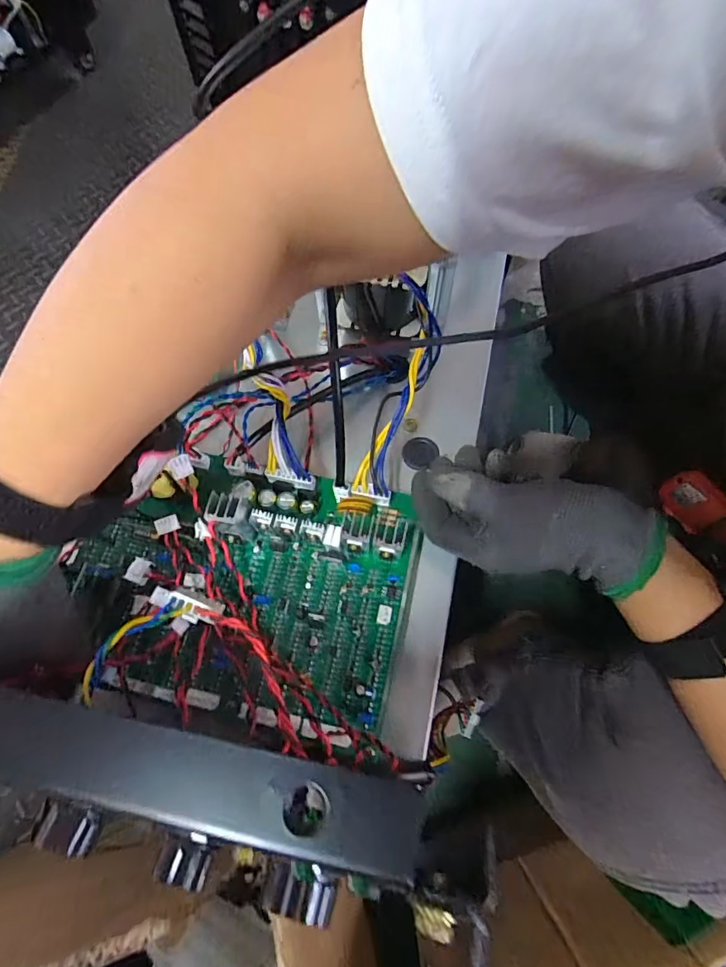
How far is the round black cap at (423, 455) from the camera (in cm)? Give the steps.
Edges: (401, 454), (440, 454)
Real size ≈ 3.2 cm
Size in pixels = 440 − 401 = 39 px
Focal length ≈ 470 px
Distance from the camera = focal length × real size / size in pixels = 470 × 3.2 / 39 = 38.6 cm
